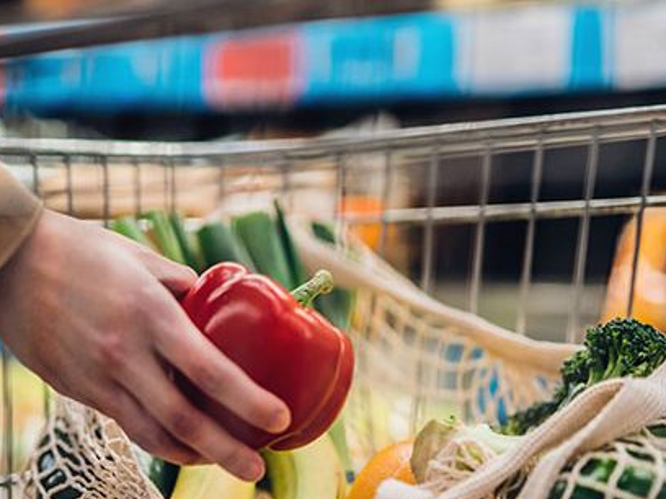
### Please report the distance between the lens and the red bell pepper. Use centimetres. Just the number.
62.8

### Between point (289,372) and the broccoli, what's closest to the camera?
point (289,372)

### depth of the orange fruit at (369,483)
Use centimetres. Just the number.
74.8

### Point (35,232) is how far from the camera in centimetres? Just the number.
56.9

